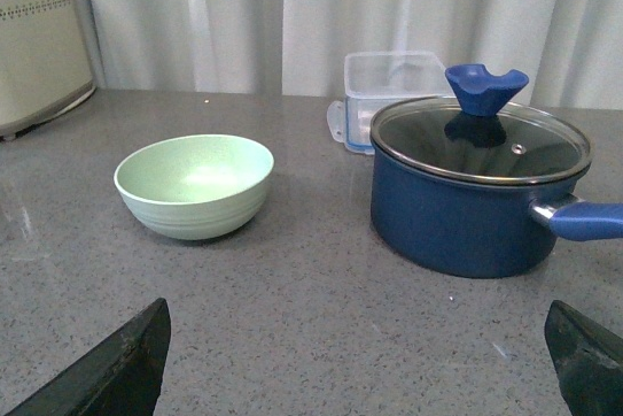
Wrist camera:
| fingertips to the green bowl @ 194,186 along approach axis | 31.7 centimetres |
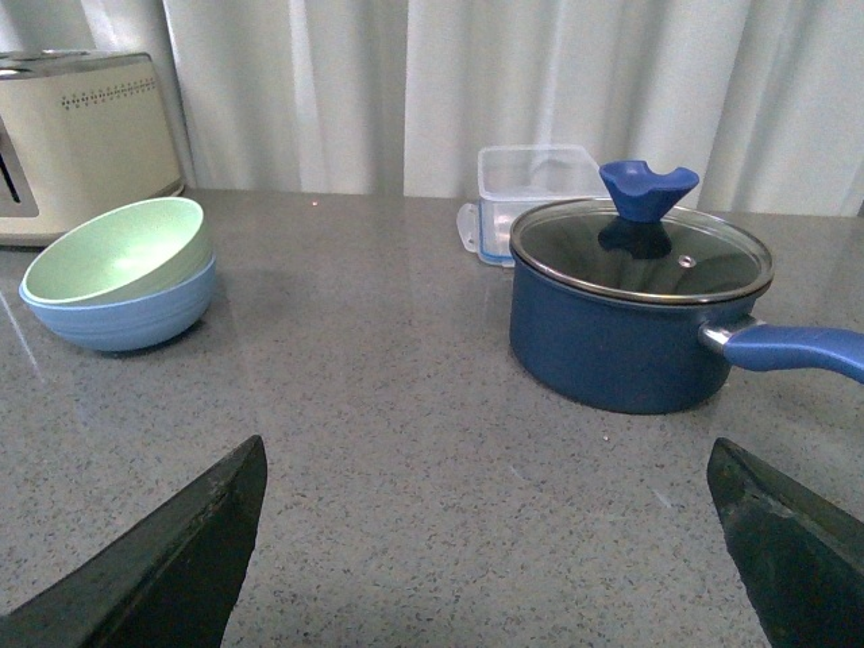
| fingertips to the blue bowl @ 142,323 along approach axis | 24.8 centimetres |
